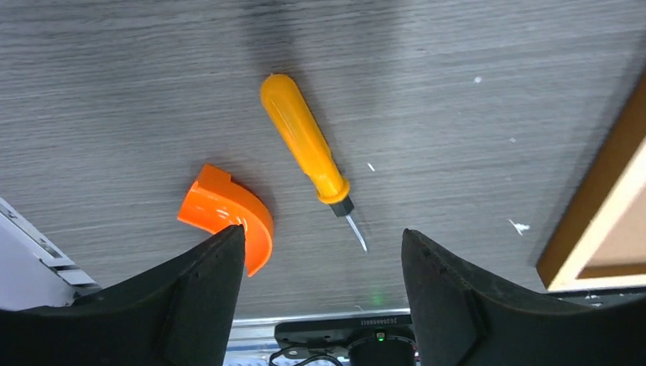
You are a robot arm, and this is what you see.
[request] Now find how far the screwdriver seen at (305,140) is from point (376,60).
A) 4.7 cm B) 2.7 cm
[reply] A)
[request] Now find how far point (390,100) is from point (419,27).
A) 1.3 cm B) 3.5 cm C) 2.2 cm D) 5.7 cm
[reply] B)
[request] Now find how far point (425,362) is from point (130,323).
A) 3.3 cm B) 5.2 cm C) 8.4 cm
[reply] C)
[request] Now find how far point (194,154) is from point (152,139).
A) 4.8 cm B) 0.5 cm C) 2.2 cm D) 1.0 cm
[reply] C)
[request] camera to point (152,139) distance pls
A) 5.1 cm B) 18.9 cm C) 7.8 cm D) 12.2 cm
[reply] B)
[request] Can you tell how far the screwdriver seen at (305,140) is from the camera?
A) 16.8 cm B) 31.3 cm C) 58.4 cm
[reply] A)
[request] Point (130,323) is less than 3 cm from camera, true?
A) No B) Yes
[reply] A)
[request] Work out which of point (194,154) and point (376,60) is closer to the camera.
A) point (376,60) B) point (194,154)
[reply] A)
